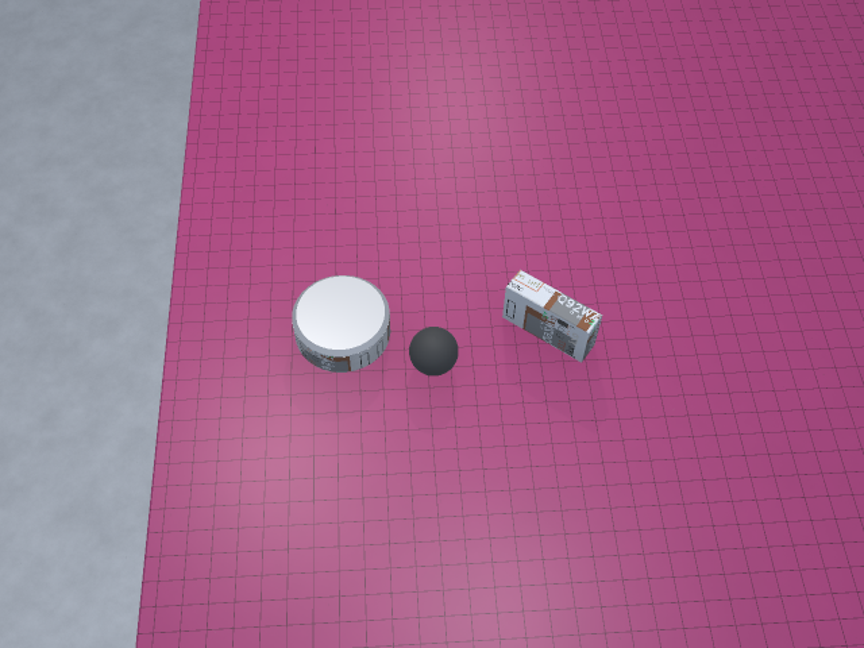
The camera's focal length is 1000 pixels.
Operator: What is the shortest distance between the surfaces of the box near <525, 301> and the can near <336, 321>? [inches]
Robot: around 4.0 in
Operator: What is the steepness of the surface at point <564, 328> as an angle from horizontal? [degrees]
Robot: around 89 deg
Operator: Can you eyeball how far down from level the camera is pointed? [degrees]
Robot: around 57 deg
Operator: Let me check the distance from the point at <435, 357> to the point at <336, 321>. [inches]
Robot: around 3.6 in
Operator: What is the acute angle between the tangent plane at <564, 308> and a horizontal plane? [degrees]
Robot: around 1 deg
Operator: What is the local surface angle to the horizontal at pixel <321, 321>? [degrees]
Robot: around 0 deg
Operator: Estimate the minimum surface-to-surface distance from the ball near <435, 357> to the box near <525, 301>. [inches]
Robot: around 2.3 in
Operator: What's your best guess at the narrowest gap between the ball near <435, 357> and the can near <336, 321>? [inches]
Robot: around 0.9 in
